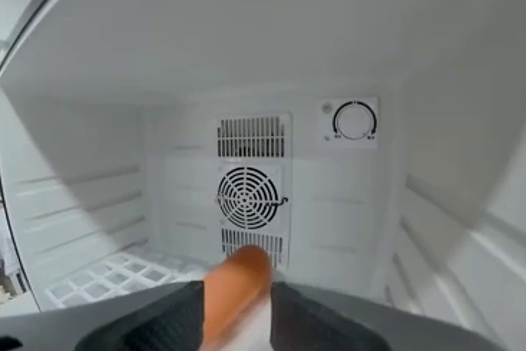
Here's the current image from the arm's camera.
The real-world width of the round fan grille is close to 0.081 m.
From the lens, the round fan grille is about 0.263 m away.
